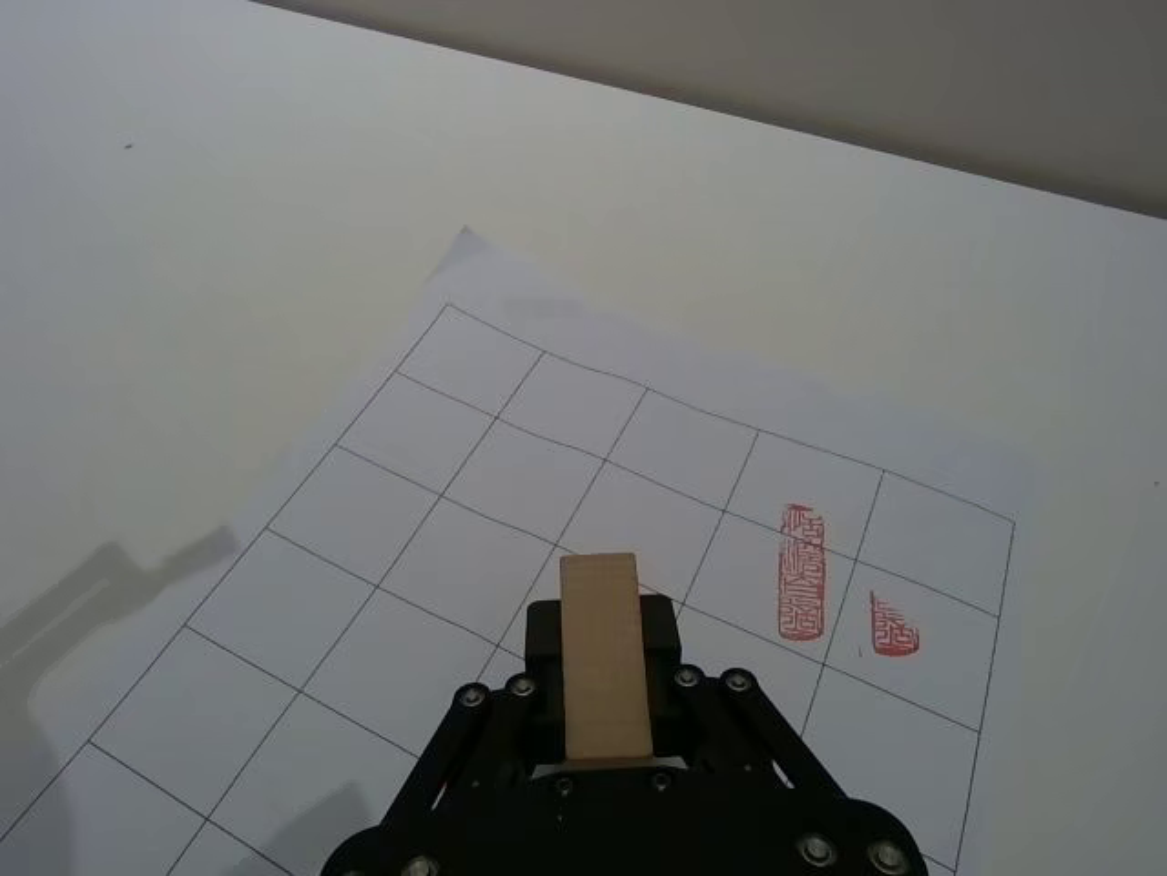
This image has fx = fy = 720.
- teleop here, will the stamp at pixel (805, 530) fit between the pads at 0.03 metres open?
- Yes
